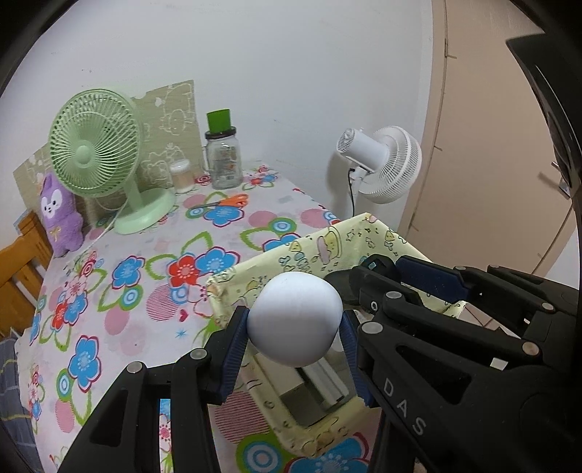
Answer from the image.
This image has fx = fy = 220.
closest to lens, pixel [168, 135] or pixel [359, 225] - pixel [359, 225]
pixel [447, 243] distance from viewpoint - 101.3 cm
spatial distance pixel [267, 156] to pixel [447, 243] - 102.2 cm
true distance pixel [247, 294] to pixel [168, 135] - 50.9 cm
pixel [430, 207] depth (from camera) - 104.3 cm
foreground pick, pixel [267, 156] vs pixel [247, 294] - pixel [247, 294]
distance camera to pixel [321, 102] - 60.9 cm
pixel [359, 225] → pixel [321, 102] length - 59.1 cm
